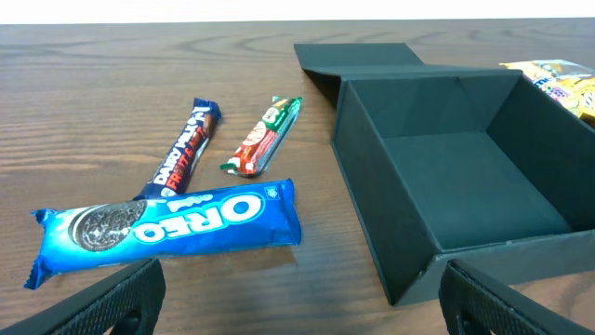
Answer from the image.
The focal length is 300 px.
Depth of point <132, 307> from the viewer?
79mm
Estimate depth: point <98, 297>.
67mm
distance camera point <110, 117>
339mm
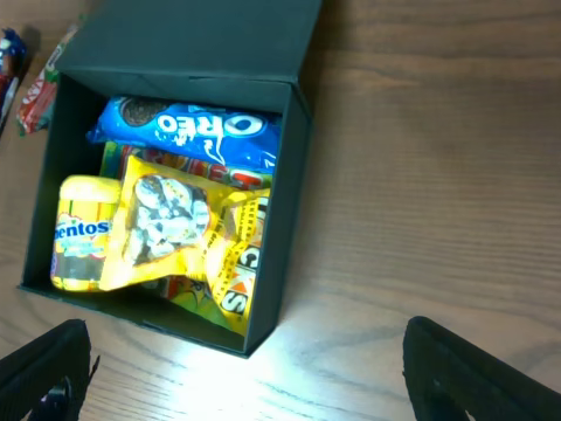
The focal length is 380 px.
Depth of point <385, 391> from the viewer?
297mm
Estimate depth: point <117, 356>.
348mm
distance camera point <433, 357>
81mm
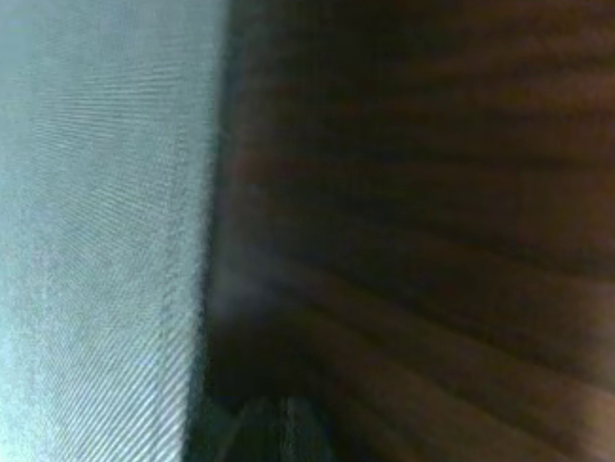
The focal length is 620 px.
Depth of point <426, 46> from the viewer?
120mm
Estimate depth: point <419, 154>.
126mm
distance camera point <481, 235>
116mm
